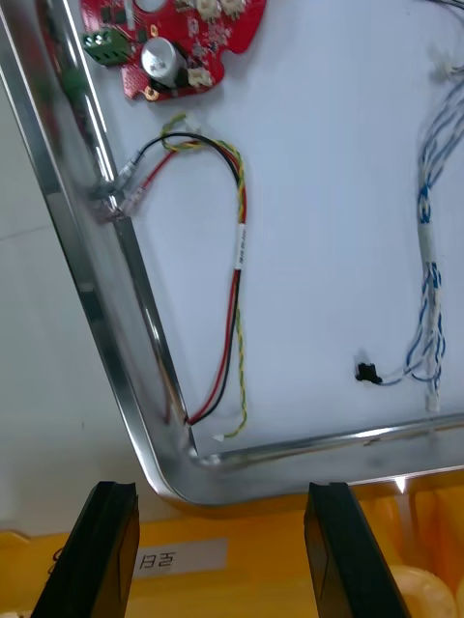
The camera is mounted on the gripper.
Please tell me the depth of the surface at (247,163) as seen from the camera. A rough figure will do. 19 cm
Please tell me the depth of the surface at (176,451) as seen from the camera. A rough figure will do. 22 cm
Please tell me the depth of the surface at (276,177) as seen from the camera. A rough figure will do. 19 cm
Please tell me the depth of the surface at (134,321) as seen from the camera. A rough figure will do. 20 cm
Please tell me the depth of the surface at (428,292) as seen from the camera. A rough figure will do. 20 cm
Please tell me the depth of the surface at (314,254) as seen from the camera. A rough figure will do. 20 cm
